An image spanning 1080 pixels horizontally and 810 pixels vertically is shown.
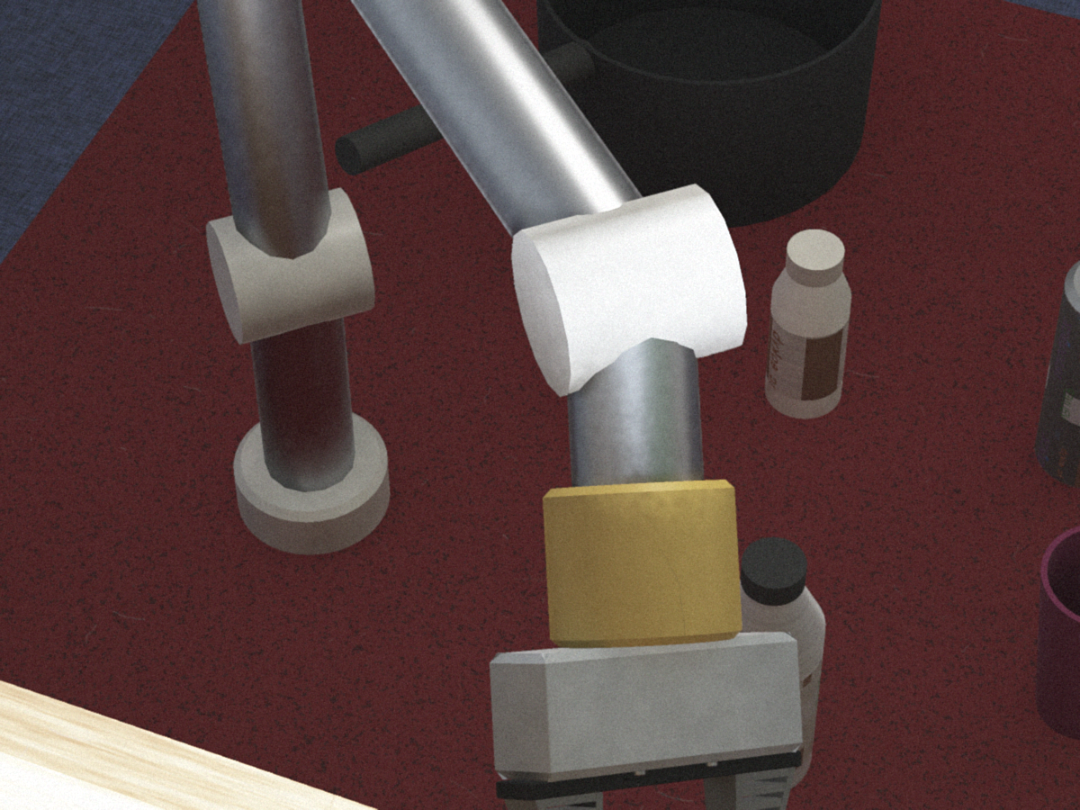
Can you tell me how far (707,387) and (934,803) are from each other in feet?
0.955

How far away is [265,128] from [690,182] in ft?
1.246

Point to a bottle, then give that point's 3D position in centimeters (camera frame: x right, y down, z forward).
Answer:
[808, 328], at (14.2, -4.1, 152.3)

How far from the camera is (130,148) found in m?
1.723

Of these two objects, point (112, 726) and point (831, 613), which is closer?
point (112, 726)

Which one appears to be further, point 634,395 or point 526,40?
point 526,40

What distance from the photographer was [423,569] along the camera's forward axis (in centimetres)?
151.1

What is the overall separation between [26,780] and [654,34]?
1.098 m

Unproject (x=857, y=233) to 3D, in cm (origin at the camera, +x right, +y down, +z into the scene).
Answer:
(18.4, -9.9, 167.1)

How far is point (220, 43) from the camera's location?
4.290 ft

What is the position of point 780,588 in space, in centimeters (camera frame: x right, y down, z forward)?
(10.9, 8.3, 130.9)

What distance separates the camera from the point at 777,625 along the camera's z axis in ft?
4.353

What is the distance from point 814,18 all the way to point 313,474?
48.0cm

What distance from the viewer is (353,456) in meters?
1.510

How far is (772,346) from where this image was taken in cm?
155.3

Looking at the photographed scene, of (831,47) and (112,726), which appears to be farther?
(831,47)

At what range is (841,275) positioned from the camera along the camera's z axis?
152.0cm

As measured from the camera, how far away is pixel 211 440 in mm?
1571
